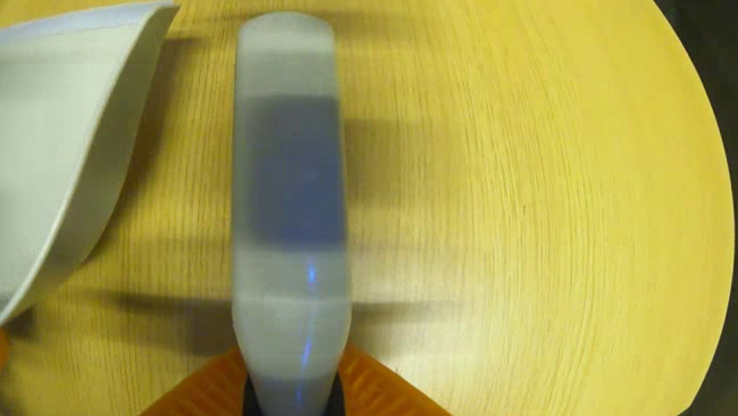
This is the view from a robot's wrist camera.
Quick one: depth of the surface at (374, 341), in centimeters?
approx. 14.3 centimetres
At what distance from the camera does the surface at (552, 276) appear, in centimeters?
approx. 16.3 centimetres
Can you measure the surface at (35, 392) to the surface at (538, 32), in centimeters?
approx. 37.3 centimetres
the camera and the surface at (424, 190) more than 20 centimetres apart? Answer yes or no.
no
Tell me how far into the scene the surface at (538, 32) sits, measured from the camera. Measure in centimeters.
approx. 17.7 centimetres
